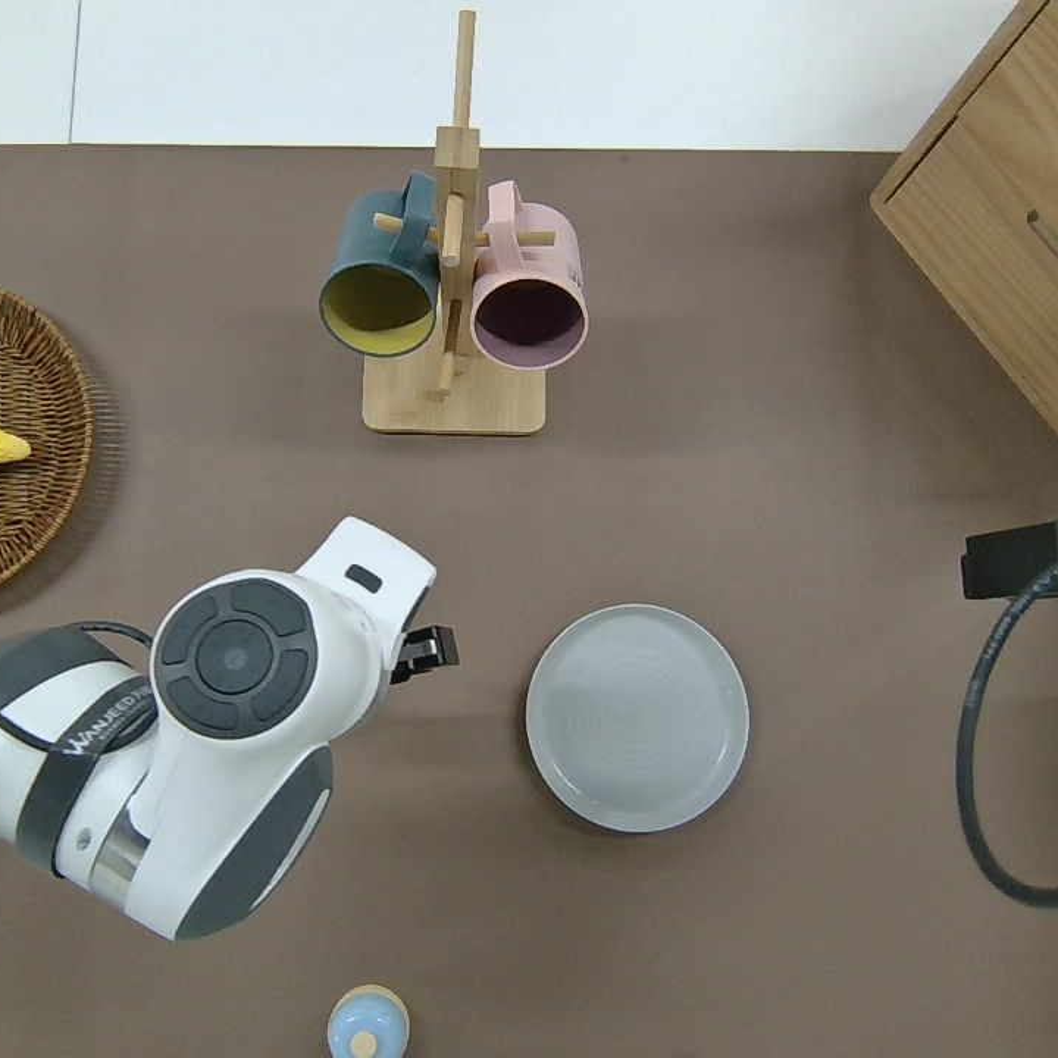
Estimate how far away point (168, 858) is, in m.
0.442
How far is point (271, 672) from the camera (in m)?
0.425
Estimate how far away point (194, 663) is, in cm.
42.4
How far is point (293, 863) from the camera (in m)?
0.510
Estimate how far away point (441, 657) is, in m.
0.669
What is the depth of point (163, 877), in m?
0.443
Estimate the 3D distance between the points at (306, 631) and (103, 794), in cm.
11.8
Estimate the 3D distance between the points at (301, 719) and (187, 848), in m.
0.076
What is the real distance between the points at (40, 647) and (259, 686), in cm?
13.0
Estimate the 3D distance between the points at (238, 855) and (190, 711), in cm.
7.7
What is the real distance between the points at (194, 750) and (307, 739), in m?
0.055
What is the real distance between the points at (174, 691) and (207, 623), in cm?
3.1
